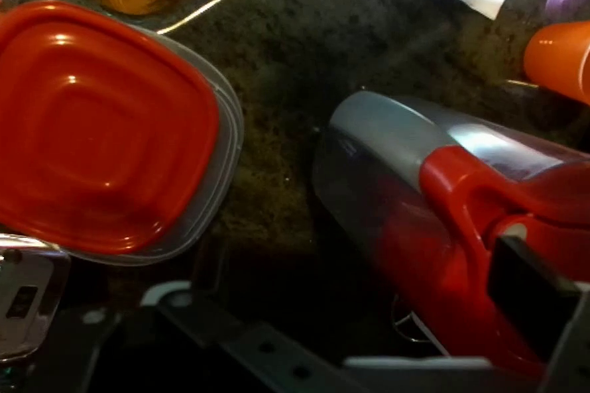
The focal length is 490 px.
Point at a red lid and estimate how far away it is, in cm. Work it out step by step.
Pixel: (83, 132)
Edges: (36, 237), (127, 26)
Size in pixels = sqrt((127 - 36)^2 + (237 - 26)^2) = 230 px
Real size ≈ 15.3 cm
Depth = focal length * real size / size in pixels = 490 * 15.3 / 230 = 32.6 cm
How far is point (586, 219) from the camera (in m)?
0.247
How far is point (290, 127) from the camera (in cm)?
45.8
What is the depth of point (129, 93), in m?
0.320
